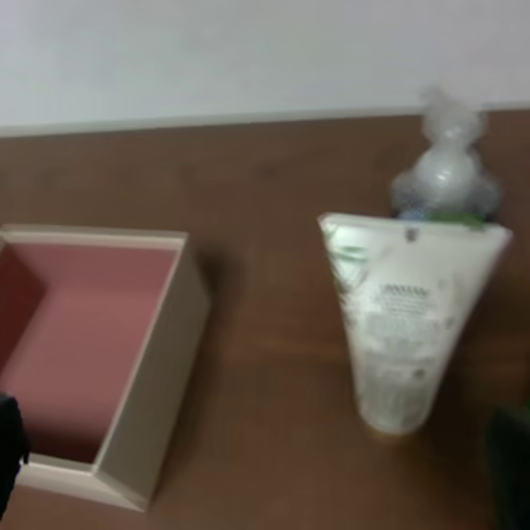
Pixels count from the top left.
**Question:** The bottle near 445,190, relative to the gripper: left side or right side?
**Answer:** right

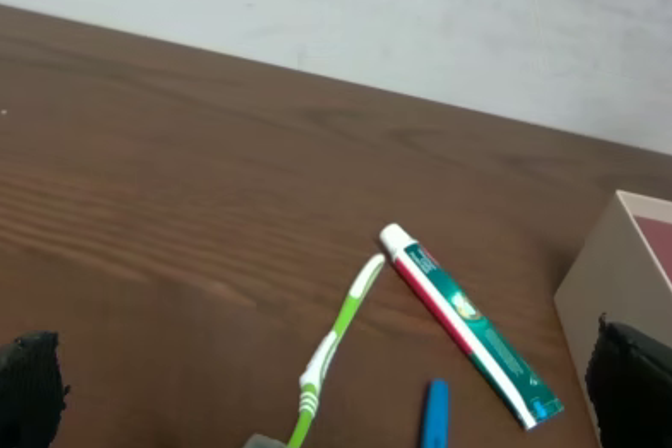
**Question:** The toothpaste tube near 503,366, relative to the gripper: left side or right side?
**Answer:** right

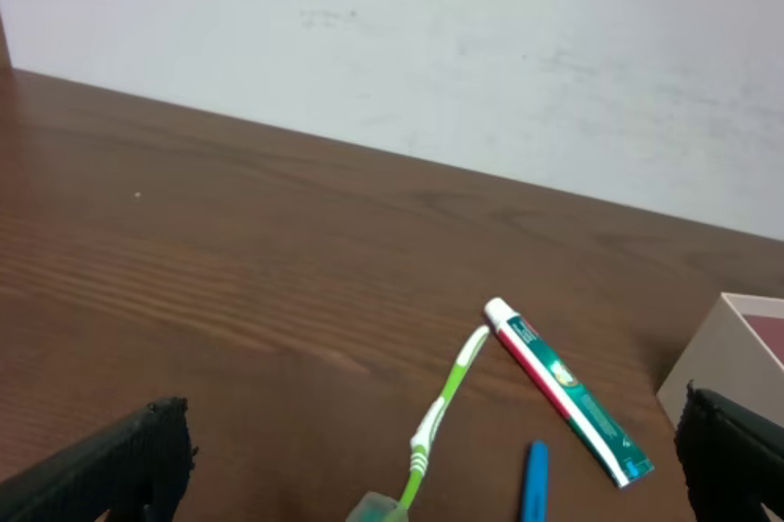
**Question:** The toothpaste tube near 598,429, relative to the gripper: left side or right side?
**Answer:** right

